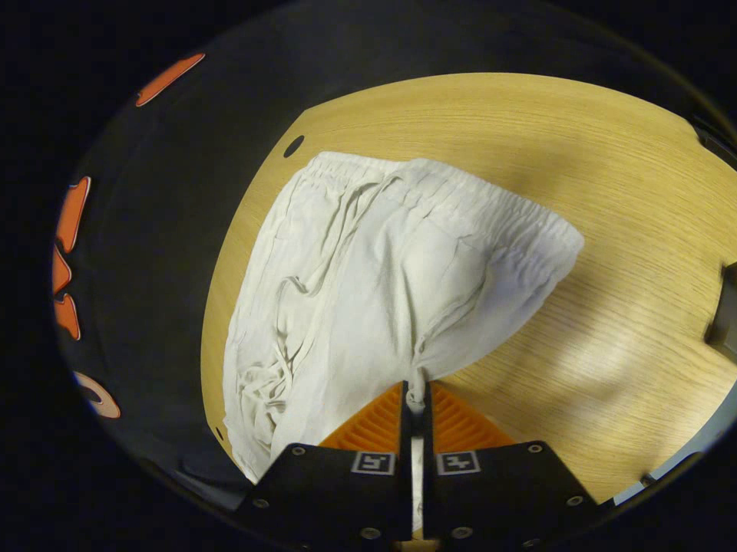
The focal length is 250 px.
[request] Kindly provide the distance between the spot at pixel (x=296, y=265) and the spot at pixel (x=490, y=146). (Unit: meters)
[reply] 0.205 m
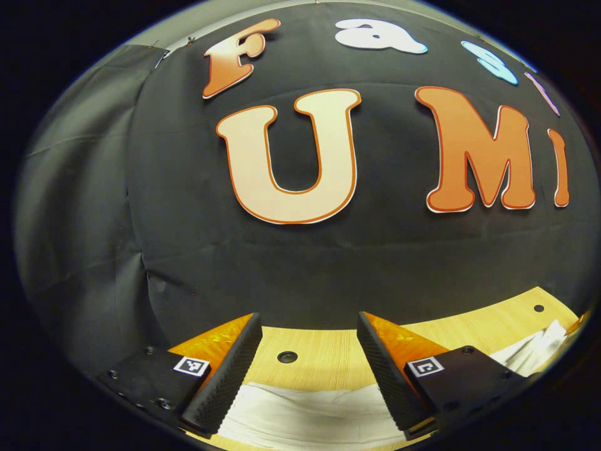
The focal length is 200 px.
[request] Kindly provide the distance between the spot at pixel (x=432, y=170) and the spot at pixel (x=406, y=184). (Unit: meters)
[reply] 0.070 m
